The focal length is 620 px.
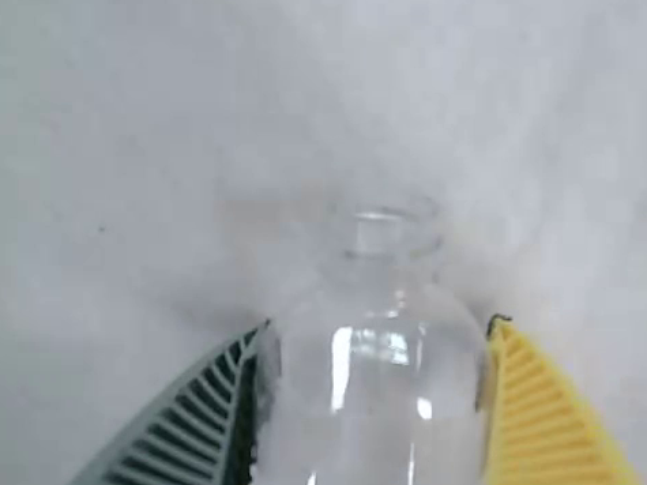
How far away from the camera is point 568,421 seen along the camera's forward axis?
4.70 inches

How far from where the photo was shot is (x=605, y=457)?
0.108 m

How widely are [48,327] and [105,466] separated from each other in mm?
43

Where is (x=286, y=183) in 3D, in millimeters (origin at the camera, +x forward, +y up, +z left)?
(118, 11, 7)

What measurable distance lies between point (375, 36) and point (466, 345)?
2.79 inches

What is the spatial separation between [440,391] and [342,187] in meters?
0.052

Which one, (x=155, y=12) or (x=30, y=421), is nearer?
(x=155, y=12)

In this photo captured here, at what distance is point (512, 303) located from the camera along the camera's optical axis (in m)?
0.128

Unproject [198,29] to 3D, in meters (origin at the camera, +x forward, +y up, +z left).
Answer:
(0.106, 0.036, 0.021)

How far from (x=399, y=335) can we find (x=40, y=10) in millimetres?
93

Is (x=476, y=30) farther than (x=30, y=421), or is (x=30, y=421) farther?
(x=30, y=421)

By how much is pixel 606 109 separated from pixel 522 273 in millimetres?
35

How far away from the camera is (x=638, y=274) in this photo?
4.83 inches

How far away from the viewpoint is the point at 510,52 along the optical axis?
10.6 cm

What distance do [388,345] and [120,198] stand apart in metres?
0.064

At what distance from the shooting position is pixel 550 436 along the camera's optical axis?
11.6 cm

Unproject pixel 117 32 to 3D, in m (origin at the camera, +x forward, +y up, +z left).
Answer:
(0.106, 0.036, 0.035)

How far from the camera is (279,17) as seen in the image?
0.344ft

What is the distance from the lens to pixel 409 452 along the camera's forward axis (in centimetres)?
13.4

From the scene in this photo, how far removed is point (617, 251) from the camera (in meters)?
0.121
